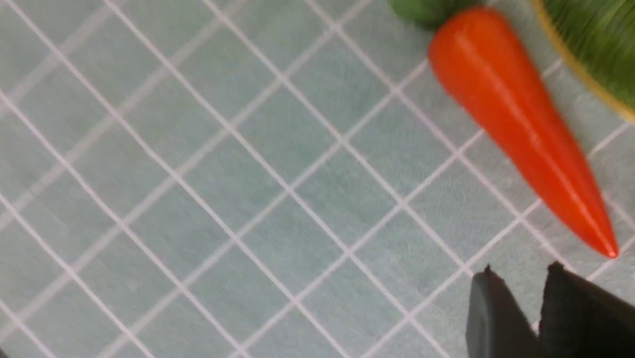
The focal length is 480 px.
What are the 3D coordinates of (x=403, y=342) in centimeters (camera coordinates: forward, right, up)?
(25.8, 4.6, -8.8)

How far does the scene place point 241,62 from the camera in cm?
26.8

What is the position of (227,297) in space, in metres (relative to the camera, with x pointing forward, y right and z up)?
(0.264, -0.049, -0.065)

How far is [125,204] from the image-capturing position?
26.9cm

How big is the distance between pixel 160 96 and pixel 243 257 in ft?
0.32

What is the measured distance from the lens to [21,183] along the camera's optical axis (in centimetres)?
27.2

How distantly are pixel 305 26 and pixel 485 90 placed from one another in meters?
0.10

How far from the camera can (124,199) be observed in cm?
26.9

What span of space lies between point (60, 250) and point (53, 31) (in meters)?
0.12

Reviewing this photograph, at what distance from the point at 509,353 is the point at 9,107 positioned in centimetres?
28.9

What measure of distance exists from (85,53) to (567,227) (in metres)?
0.28

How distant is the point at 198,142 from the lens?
268mm

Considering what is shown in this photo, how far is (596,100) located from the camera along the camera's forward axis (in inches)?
9.94

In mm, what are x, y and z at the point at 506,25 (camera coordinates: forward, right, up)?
(227, 89, 72)

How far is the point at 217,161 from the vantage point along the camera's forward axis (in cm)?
26.7

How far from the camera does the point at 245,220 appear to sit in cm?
26.4

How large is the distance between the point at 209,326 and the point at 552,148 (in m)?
0.20

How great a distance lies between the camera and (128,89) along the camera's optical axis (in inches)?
10.68
